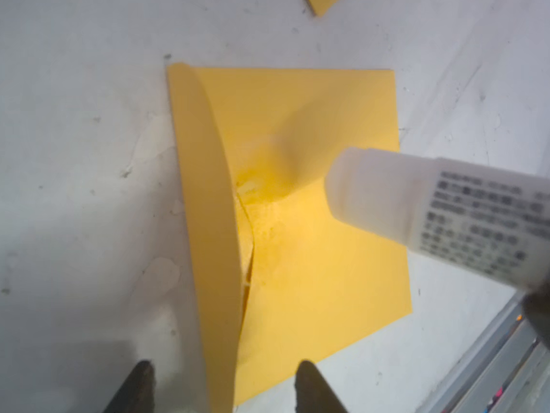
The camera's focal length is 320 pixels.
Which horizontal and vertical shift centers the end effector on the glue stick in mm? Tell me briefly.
Just 62 mm right and 52 mm up.
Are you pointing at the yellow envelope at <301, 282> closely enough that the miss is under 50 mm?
yes
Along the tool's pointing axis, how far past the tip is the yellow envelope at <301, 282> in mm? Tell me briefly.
The yellow envelope at <301, 282>: 38 mm.
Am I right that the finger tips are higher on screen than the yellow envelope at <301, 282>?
No.
